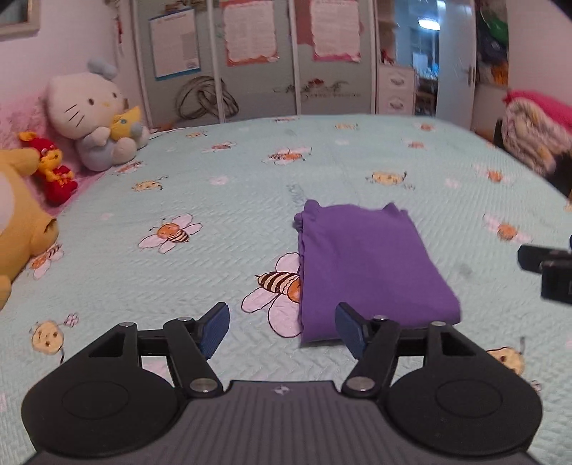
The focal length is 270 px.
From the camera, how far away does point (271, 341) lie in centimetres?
33.5

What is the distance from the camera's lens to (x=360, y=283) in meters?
0.38

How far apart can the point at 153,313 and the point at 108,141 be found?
38.99 inches

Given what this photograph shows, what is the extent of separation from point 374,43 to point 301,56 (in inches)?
25.62

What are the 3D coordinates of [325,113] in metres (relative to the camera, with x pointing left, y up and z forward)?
(-0.372, 1.126, 2.087)

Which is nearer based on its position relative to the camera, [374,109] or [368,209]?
[368,209]

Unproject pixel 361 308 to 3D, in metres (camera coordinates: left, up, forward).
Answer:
(-0.108, -0.089, 0.342)

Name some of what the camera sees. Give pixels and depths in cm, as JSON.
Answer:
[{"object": "purple garment", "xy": [368, 265], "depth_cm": 40.3}, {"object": "bed", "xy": [215, 200], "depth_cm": 64.1}]

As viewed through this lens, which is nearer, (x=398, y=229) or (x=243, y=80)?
(x=398, y=229)

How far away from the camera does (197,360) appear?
71 millimetres

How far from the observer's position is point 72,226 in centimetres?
61.3

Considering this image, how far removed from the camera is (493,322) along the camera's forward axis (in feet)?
0.99

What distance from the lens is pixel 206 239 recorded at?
20.44 inches

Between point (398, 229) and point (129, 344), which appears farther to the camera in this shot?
point (398, 229)

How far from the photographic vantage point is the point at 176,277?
0.44m

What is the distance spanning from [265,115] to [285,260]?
6.618 feet

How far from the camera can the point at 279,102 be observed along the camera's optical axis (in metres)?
2.04

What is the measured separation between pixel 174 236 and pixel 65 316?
0.29 meters
